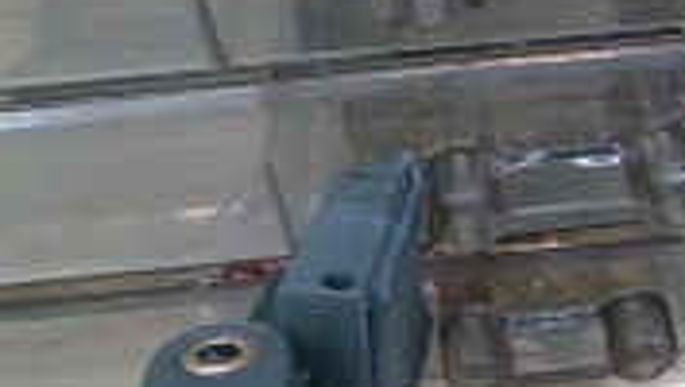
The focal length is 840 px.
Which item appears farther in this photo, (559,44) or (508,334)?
(508,334)

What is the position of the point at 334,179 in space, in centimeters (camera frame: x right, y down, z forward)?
(0.0, -0.1, 9.2)

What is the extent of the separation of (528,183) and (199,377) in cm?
4.7

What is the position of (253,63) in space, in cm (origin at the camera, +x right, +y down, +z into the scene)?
(-0.9, -1.4, 9.3)

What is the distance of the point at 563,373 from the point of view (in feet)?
0.428

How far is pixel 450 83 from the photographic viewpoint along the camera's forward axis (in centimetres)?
9.3

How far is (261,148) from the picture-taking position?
9.8 centimetres

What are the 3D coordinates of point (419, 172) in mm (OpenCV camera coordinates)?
(9, -2, 91)

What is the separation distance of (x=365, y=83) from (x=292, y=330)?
0.031m

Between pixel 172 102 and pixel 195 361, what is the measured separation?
0.035 metres

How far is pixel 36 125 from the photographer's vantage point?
0.101m

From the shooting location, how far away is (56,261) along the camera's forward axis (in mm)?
120

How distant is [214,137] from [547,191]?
40mm

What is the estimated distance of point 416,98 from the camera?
93 mm

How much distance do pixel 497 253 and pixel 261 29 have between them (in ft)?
0.153

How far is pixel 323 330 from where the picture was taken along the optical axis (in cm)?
7.5

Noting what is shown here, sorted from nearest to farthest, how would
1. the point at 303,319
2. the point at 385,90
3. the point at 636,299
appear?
the point at 303,319 → the point at 385,90 → the point at 636,299

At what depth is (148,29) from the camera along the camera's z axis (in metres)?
0.091

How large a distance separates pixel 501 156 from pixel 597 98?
0.044ft

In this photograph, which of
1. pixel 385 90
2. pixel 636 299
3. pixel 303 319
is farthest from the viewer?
pixel 636 299

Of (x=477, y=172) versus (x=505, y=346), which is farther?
(x=505, y=346)

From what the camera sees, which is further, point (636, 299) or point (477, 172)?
point (636, 299)

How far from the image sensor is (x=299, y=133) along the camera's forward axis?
0.092 meters
